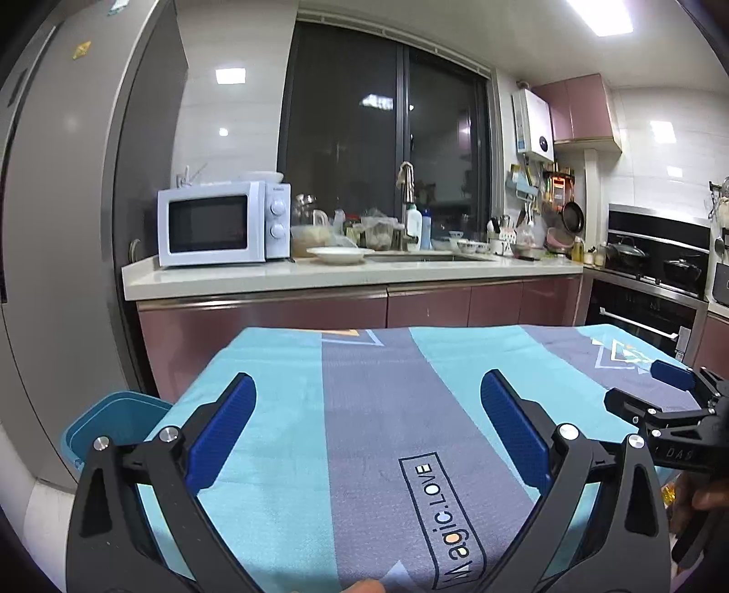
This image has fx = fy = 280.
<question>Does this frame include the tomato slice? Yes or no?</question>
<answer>No</answer>
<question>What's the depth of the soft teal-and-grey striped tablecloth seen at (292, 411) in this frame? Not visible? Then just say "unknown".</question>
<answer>Estimated at 311 mm.</answer>
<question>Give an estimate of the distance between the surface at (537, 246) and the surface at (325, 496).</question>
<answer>About 1801 mm, straight-line.</answer>
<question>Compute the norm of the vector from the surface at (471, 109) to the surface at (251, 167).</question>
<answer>I'd say 1671 mm.</answer>
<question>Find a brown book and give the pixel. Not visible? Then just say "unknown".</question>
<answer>unknown</answer>
